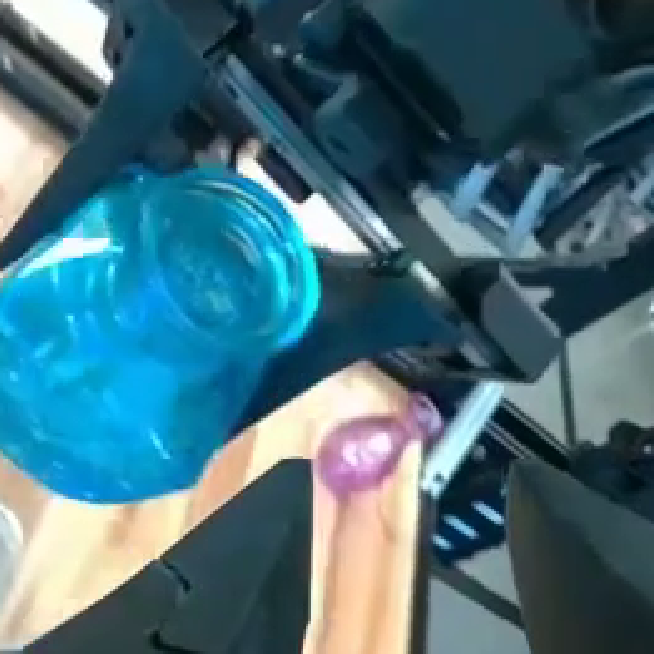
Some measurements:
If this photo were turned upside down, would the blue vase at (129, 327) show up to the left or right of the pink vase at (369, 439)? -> Right.
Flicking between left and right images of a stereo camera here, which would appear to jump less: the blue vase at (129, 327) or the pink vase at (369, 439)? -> The pink vase.
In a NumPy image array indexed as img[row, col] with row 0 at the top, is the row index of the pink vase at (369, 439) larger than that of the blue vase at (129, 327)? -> Yes.
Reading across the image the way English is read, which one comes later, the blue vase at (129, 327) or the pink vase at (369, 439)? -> The pink vase.
